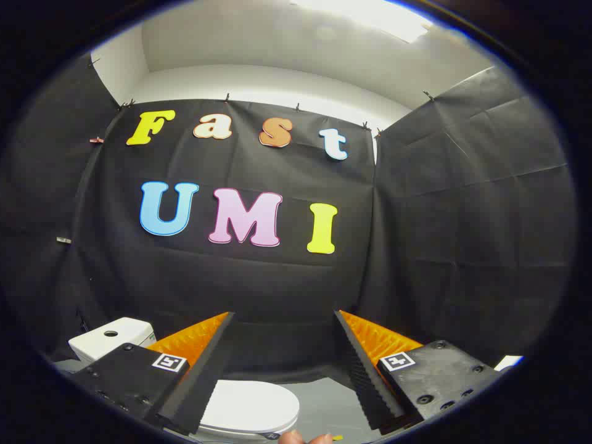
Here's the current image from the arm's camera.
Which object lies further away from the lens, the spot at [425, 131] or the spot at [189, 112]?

The spot at [189, 112].

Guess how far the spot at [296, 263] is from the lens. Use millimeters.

Around 1006 millimeters.

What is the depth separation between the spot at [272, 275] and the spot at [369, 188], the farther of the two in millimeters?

Around 191 millimeters.

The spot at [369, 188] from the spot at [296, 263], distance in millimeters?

Around 679 millimeters.

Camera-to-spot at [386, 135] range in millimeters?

Around 1073 millimeters.

